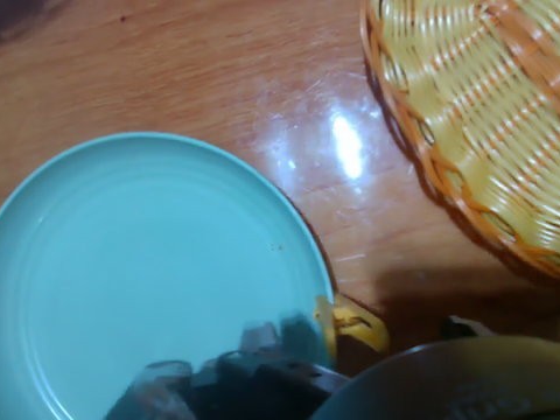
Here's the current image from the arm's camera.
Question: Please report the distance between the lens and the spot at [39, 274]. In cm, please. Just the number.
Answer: 29.9

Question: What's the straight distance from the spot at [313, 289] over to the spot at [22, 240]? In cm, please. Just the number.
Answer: 16.4

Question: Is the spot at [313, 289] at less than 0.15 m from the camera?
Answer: No

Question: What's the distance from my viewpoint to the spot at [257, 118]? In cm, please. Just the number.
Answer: 28.7

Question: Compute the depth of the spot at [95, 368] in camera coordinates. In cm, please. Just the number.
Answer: 29.7

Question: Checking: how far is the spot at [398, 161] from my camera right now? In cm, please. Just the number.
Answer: 27.5

